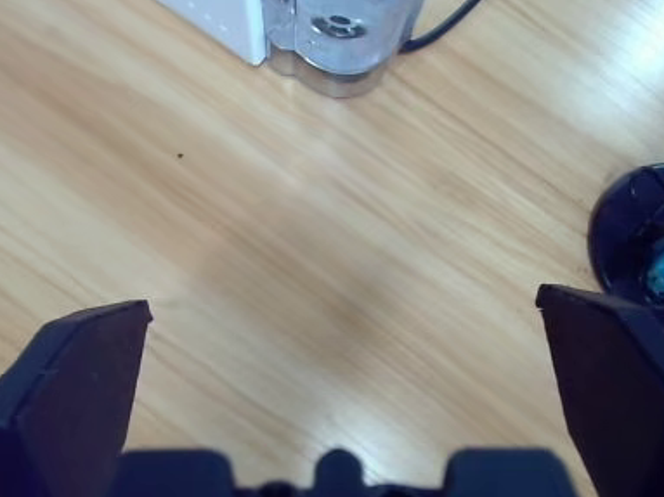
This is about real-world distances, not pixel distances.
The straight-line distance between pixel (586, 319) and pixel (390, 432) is 21.6 cm.
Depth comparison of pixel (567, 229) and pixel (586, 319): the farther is pixel (567, 229).
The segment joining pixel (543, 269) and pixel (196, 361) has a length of 22.2 cm.
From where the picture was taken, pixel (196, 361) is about 29.6 cm away.
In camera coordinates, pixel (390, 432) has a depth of 29.3 cm.
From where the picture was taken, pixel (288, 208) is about 32.6 cm away.
